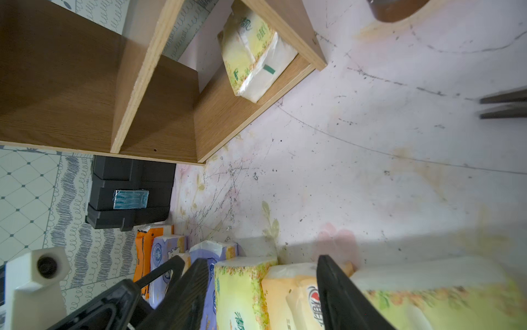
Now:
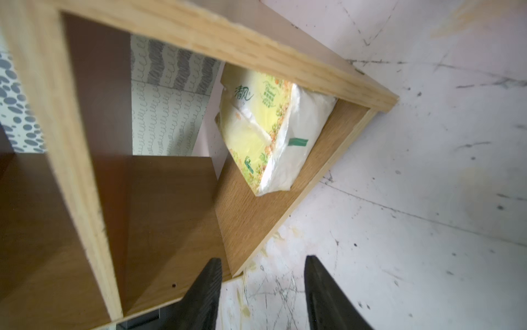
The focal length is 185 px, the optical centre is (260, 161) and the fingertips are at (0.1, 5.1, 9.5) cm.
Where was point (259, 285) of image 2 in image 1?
[216, 169]
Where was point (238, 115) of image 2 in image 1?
[238, 39]
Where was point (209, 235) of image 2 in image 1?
[185, 130]
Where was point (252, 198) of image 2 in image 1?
[229, 107]
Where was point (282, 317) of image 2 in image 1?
[227, 185]
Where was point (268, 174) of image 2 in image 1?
[247, 83]
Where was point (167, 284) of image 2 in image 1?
[150, 147]
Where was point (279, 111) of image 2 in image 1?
[264, 45]
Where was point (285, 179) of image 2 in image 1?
[255, 92]
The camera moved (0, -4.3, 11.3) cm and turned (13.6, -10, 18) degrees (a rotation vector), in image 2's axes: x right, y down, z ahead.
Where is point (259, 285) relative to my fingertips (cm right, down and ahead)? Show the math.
Same point in image 1: (216, 169)
Lens distortion: small, but non-square pixels can throw off triangulation
Depth: about 26.7 cm
Right of the camera: about -0.2 cm
Down from the camera: about 16.7 cm
Offset = (right, down, depth) - fingertips = (-0.2, 16.7, 26.7) - (0.1, 5.1, 9.5) = (-0.3, 11.6, 17.2) cm
Would the fingertips close on that exact spot? no
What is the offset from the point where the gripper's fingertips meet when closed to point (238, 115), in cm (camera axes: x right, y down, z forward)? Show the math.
Same point in image 1: (238, 39)
Lens distortion: small, but non-square pixels can throw off triangulation
Depth: about 17.2 cm
Right of the camera: about -2.0 cm
Down from the camera: about -4.0 cm
Offset = (right, down, depth) - fingertips = (-2.0, -4.0, 17.2) - (0.1, 5.1, 9.5) = (-2.1, -9.1, 7.7) cm
Would the fingertips close on that exact spot? no
